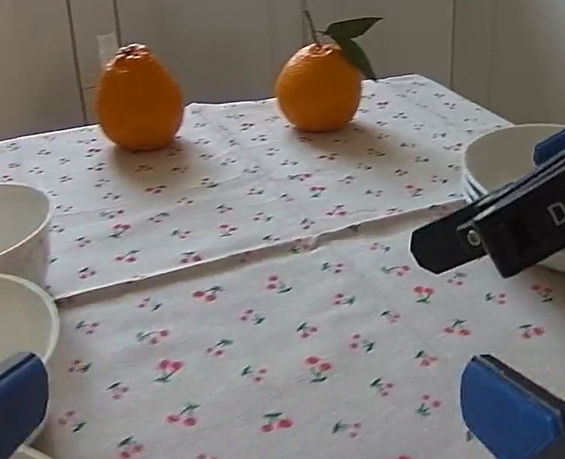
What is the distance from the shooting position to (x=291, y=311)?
0.362 m

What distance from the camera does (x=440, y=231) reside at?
0.741 feet

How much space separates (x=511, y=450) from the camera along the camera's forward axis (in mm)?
111

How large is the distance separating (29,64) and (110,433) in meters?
0.993

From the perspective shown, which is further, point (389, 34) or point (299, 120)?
point (389, 34)

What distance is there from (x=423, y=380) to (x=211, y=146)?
33.2 centimetres

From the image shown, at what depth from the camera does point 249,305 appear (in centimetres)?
36.7

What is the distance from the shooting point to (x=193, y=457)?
267mm

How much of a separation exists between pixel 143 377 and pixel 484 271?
8.57 inches

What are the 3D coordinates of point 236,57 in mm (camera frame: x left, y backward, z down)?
(92, -1251, -348)

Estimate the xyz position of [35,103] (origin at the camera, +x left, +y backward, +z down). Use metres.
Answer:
(0.474, -1.137, -0.241)

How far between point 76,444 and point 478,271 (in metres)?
0.258

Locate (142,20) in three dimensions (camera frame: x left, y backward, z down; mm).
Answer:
(265, -1142, -397)

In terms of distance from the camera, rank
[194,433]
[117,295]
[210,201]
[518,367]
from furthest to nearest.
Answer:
[210,201] > [117,295] > [518,367] > [194,433]

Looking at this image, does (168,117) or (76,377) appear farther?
(168,117)

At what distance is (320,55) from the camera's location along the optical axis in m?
0.562

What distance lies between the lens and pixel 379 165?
52.8 centimetres

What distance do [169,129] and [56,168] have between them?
0.352 ft

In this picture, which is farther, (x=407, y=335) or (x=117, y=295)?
(x=117, y=295)

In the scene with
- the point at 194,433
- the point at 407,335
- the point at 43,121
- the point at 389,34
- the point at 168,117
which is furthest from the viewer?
the point at 389,34

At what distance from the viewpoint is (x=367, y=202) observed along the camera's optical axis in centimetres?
47.5

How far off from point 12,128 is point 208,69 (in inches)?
16.04

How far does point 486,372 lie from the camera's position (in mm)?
124
